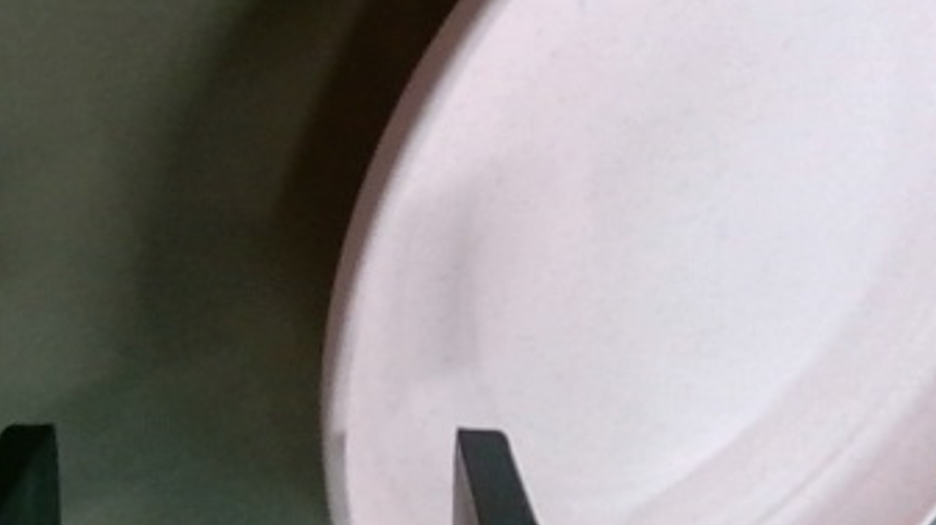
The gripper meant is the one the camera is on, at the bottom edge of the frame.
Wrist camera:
How would the gripper need to translate, in its own coordinates, for its tips to touch the pink plate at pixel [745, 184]?
=> 97 mm right, 43 mm up, 58 mm forward
